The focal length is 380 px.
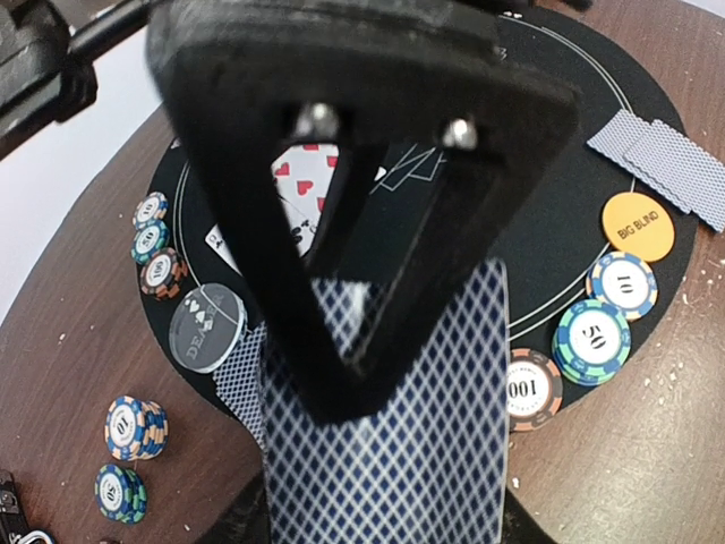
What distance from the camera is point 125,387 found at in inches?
9.53

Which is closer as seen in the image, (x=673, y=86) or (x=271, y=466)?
(x=271, y=466)

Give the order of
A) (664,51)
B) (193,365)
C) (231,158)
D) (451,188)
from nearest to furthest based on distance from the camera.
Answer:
(231,158) → (451,188) → (193,365) → (664,51)

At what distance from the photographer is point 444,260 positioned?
6.6 centimetres

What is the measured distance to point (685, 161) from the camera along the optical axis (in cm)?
19.7

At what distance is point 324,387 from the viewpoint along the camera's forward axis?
0.238 ft

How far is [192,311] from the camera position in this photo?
0.789 feet

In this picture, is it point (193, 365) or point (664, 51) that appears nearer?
point (193, 365)

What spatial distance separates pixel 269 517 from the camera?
0.068m

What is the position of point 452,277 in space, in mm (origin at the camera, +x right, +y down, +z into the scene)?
(15, -1, 69)

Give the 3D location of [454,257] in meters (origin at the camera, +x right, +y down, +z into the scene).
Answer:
(0.015, -0.004, 0.066)

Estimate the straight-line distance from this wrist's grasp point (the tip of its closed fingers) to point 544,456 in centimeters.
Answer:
11.1

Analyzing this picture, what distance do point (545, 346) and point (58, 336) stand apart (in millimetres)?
419

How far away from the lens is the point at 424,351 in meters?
0.076

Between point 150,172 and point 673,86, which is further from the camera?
point 150,172

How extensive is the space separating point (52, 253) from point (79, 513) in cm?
31.4

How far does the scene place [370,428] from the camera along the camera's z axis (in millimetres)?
77

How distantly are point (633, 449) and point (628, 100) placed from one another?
25.5cm

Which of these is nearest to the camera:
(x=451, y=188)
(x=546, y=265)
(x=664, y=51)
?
(x=451, y=188)

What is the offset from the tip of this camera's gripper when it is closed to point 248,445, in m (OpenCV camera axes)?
(-0.073, 0.042, 0.108)

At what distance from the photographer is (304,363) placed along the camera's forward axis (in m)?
0.068

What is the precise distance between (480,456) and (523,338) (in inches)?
5.30

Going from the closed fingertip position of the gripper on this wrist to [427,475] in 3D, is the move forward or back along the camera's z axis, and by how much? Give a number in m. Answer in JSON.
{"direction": "back", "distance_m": 0.024}

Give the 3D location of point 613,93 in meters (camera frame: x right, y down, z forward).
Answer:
(0.194, -0.153, 0.239)

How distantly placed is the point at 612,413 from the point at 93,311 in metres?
0.401

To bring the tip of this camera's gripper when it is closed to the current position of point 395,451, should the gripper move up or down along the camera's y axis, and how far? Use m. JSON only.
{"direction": "up", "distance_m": 0.018}

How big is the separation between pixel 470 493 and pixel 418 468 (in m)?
0.013
